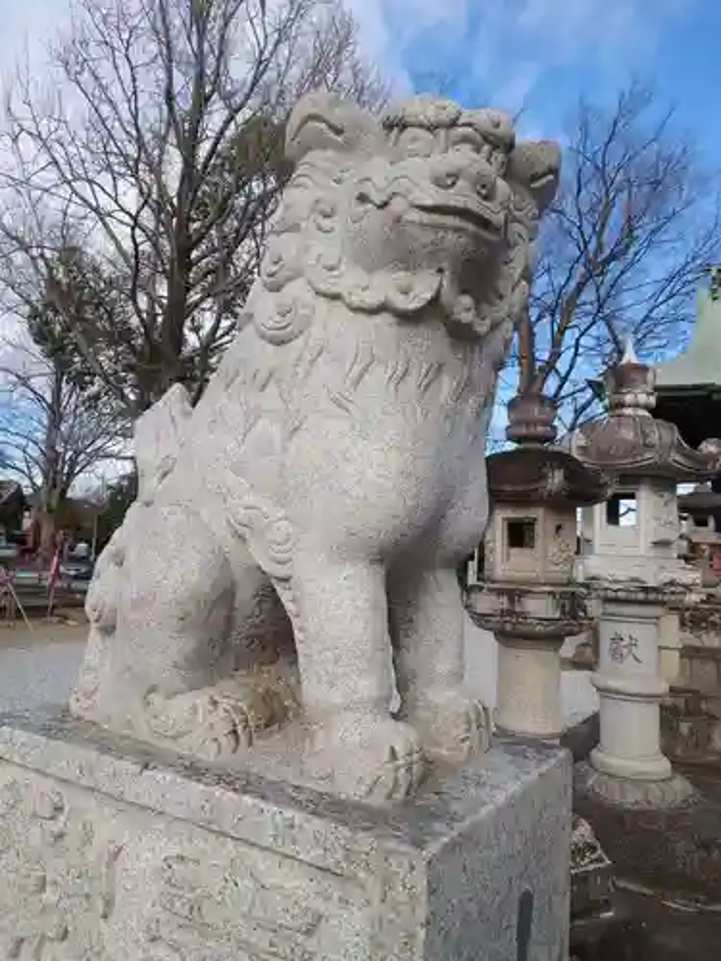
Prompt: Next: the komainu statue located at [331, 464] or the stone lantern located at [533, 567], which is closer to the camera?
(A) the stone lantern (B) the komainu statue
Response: B

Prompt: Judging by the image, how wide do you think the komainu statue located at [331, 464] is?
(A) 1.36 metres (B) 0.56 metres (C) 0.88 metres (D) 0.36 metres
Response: B

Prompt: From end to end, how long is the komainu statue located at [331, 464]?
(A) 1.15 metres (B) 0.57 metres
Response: A

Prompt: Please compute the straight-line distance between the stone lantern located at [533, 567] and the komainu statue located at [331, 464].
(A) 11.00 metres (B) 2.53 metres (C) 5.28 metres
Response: B

